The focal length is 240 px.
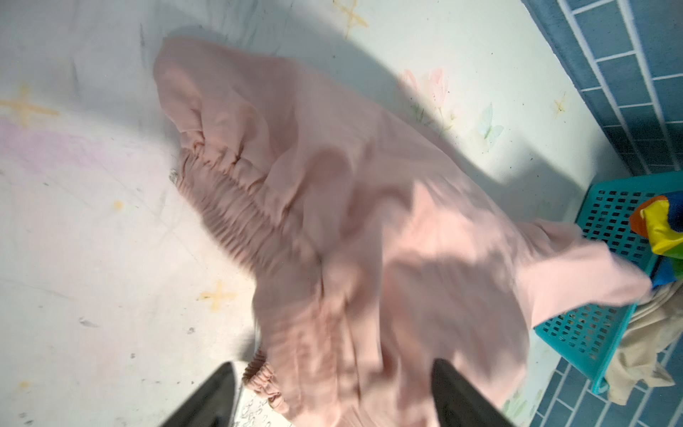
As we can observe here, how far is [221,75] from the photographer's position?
143 millimetres

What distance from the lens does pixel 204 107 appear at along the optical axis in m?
0.139

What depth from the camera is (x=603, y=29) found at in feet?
0.887

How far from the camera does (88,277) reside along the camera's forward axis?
143 mm

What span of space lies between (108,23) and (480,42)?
300 mm

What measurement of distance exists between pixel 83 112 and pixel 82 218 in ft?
0.176

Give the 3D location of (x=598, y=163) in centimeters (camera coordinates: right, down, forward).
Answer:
(49.1, -11.7, 44.2)

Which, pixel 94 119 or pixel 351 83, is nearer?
pixel 94 119

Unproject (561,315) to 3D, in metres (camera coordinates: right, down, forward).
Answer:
(0.412, 0.141, 0.429)

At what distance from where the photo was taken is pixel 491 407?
0.221ft

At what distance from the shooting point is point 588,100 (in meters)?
0.372

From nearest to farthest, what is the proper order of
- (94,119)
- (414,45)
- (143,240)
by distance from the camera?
(94,119) < (143,240) < (414,45)

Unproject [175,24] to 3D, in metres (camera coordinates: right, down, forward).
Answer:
(-0.088, -0.108, 0.133)

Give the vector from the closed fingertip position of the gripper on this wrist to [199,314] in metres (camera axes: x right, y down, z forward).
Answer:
(-0.099, 0.007, 0.085)

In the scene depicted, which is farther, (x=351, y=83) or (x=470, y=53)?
(x=470, y=53)

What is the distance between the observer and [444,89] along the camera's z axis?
0.774 ft

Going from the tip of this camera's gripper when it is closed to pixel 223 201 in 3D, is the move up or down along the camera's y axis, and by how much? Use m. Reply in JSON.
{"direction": "up", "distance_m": 0.067}

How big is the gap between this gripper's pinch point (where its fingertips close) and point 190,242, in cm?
12.7

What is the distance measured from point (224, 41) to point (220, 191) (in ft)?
0.282

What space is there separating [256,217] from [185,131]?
0.065 m

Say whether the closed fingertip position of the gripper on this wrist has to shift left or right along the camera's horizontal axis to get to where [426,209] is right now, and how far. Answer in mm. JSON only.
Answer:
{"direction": "right", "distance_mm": 71}

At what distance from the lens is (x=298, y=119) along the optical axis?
15.1 centimetres

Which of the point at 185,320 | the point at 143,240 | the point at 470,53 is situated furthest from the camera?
the point at 470,53

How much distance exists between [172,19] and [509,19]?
0.316 meters

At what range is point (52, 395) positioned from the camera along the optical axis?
0.150 m

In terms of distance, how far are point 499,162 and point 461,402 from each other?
0.324 metres

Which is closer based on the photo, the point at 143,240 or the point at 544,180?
the point at 143,240
